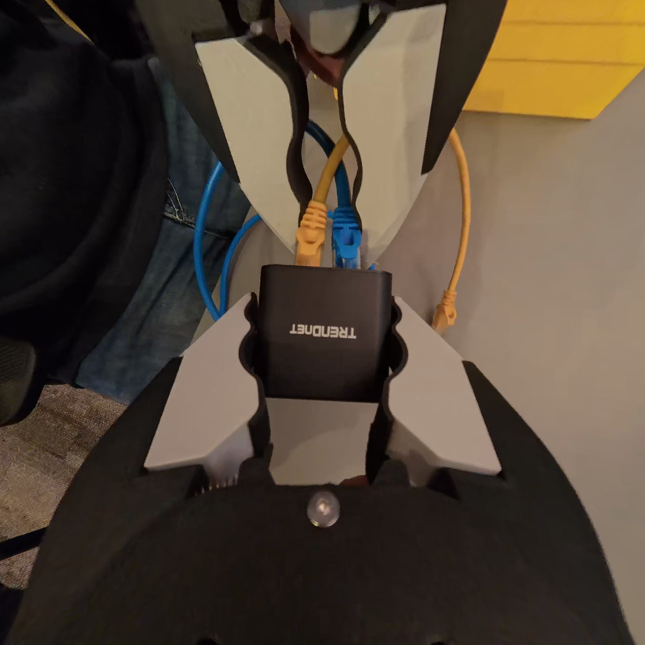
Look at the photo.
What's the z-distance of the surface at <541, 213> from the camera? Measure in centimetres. 25.1 cm
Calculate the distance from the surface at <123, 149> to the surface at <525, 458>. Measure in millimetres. 399 mm
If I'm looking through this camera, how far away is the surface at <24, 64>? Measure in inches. 8.7 in
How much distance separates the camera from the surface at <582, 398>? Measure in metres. 0.208 m
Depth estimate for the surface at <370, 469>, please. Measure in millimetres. 213 mm
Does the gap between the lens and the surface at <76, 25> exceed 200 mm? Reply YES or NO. YES
